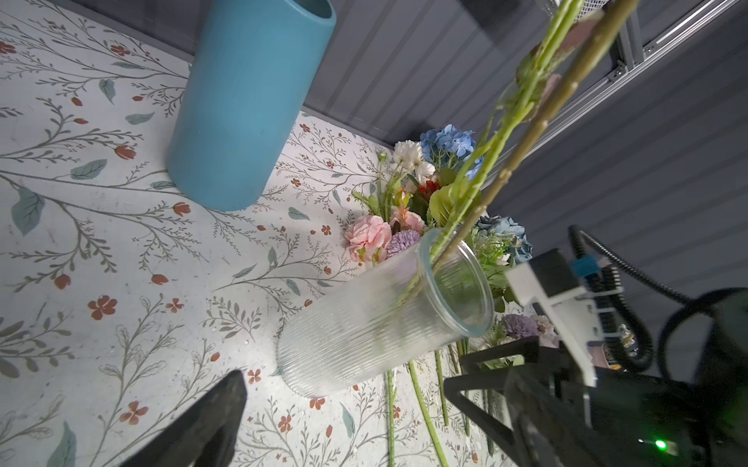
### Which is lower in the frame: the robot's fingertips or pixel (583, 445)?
In the frame, pixel (583, 445) appears lower than the robot's fingertips.

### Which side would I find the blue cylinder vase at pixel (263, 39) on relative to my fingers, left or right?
Going by the photo, left.

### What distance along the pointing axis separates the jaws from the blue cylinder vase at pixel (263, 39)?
5.9 in in the pointing direction.

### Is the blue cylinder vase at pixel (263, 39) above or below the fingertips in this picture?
The blue cylinder vase at pixel (263, 39) appears above the fingertips in the picture.

